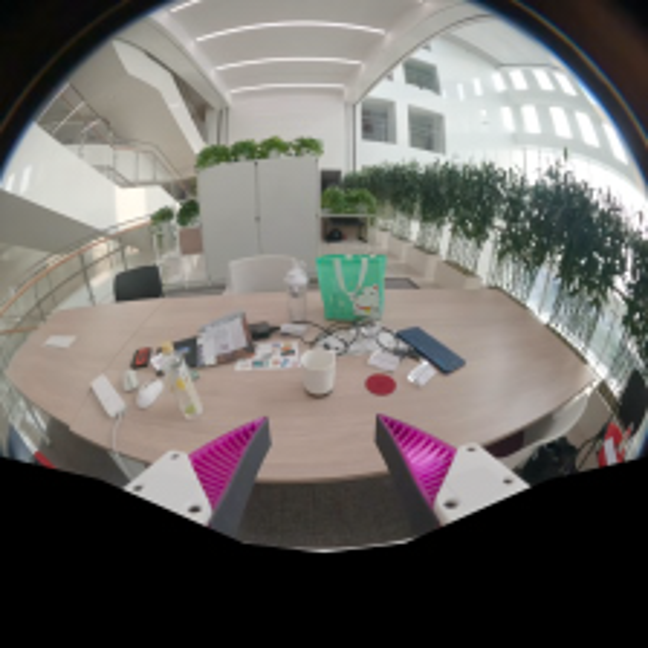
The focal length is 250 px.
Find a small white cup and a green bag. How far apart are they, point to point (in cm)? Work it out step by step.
Small white cup: pixel (319, 371), depth ≈ 61.9 cm
Green bag: pixel (351, 284), depth ≈ 95.9 cm
Difference across the image ≈ 29.0 cm
Depth difference = 95.9 - 61.9 = 34.0 cm
Distance = √(difference across the image² + depth difference²) = √(29.0² + 34.0²) = 44.7 cm
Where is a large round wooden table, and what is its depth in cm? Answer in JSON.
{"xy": [493, 363], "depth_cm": 76.6}
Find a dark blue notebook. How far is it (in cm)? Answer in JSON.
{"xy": [429, 351], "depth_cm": 82.4}
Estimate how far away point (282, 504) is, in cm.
102.5
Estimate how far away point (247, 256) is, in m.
3.125
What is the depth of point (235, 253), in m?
3.083
